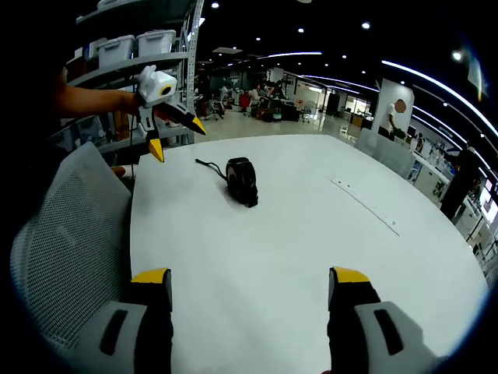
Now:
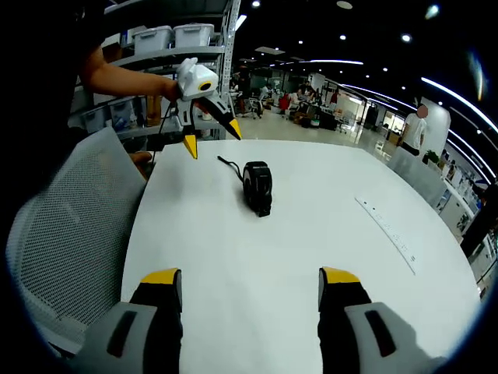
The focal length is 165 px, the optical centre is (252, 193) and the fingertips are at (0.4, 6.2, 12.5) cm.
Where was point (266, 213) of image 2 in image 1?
[254, 204]
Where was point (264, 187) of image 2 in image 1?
[250, 179]
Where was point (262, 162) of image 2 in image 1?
[243, 157]
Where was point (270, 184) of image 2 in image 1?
[254, 176]
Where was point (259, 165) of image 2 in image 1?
[241, 160]
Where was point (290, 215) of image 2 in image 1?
[275, 203]
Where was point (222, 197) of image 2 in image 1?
[208, 195]
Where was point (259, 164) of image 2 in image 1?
[241, 160]
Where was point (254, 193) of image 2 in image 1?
[240, 187]
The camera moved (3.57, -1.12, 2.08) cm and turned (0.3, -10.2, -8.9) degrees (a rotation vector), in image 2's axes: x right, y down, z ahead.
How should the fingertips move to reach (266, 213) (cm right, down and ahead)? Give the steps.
Same point in image 1: (254, 204)
Lens distortion: small
Corrected for the turn = (254, 204) rotated by (-0.3, 10.2, 8.9) degrees = (282, 208)
Disparity in x = 282 - 266 = 16 px
Pixels from centre = 282 - 252 = 30 px
Depth = (focal length × move right - pixels from centre × move ahead) / disparity = (165 × 3.57 - 30 × 2.08) / 16 = (589.05 - 62.4) / 16 = 526.65 / 16 = 32.9 cm
Right of the camera = (x - centre x) × depth / focal length = (266 - 252) × 32.9 / 165 = 2.8 cm
Down from the camera = (y - centre y) × depth / focal length = (213 - 193) × 32.9 / 165 = 4.0 cm
Offset = (right, down, depth) - fingertips = (2.8, 4.0, 32.9) - (0.4, 6.2, 12.5) = (2.4, -2.2, 20.4) cm
Would the fingertips close on that exact spot? no
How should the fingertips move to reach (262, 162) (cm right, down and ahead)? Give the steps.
Same point in image 1: (243, 157)
Lens distortion: small
Corrected for the turn = (243, 157) rotated by (-0.3, 10.2, 8.9) degrees = (278, 159)
Disparity in x = 278 - 262 = 16 px
Pixels from centre = 278 - 252 = 26 px
Depth = (focal length × move right - pixels from centre × move ahead) / disparity = (165 × 3.57 - 26 × 2.08) / 16 = (589.05 - 54.08) / 16 = 534.97 / 16 = 33.4 cm
Right of the camera = (x - centre x) × depth / focal length = (262 - 252) × 33.4 / 165 = 2.0 cm
Down from the camera = (y - centre y) × depth / focal length = (162 - 193) × 33.4 / 165 = -6.3 cm
Offset = (right, down, depth) - fingertips = (2.0, -6.3, 33.4) - (0.4, 6.2, 12.5) = (1.6, -12.5, 20.9) cm
Would the fingertips close on that exact spot? no
